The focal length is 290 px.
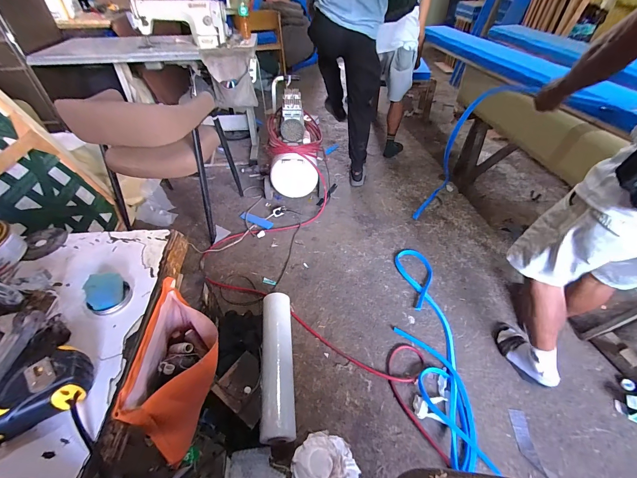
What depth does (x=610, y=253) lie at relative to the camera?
0.685 metres

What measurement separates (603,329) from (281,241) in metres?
1.387

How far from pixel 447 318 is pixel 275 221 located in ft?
3.413

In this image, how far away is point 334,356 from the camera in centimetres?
114.7

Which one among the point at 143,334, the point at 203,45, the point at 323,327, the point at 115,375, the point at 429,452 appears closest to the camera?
the point at 115,375

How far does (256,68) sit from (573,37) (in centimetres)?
212.4

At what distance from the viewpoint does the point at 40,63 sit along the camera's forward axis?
1.851m

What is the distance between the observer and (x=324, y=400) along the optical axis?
103.8 centimetres

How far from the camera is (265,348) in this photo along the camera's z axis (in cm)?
108.8

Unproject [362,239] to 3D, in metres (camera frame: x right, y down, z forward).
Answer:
(0.241, 0.004, 1.622)

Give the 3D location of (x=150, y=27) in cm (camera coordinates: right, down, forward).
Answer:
(-101.1, -127.5, 177.3)

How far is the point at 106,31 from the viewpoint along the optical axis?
6.919 ft

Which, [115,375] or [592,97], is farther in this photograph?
[592,97]

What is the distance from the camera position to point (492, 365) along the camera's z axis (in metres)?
1.108

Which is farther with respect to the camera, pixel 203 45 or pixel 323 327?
pixel 203 45

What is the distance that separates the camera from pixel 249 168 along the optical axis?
7.110 ft

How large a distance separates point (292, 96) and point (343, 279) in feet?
3.515

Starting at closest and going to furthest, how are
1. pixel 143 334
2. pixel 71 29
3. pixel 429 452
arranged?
pixel 143 334 → pixel 429 452 → pixel 71 29

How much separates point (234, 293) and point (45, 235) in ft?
2.922

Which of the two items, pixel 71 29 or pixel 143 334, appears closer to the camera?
pixel 143 334

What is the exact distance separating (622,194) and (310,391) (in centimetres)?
102.6

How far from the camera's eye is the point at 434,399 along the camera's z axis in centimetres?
101.7

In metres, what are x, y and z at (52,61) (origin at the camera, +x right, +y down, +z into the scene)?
(-1.731, -1.153, 1.911)
